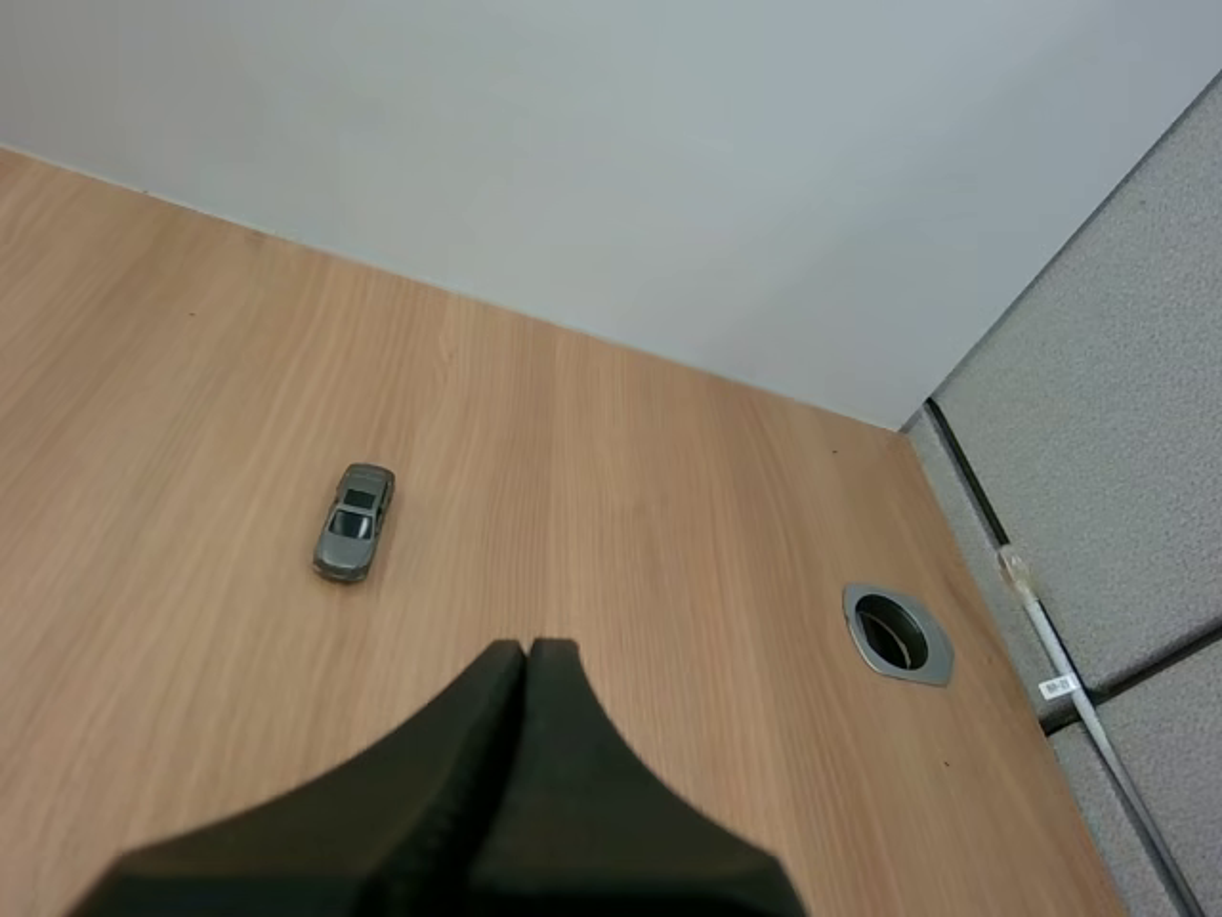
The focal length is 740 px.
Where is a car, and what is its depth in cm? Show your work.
Location: (346, 549)
Edge pixels: (327, 513), (381, 531)
Span in the image = sqrt((381 - 327)**2 + (531 - 513)**2) = 57 px
Real span ~ 2.7 cm
Depth = focal length * real span / span in the image = 740 * 2.7 / 57 = 35.1 cm
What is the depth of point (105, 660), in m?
0.29
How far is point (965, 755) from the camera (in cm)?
43.8
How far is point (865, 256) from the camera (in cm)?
54.5
